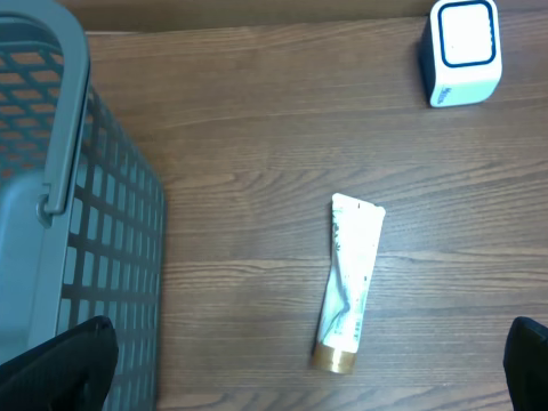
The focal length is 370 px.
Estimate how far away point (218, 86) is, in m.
0.567
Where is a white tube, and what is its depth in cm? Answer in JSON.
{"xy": [356, 215], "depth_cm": 47.1}
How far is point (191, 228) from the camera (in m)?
0.509
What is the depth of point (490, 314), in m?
0.463
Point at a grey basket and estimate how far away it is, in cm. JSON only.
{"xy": [53, 203], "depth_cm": 22.7}
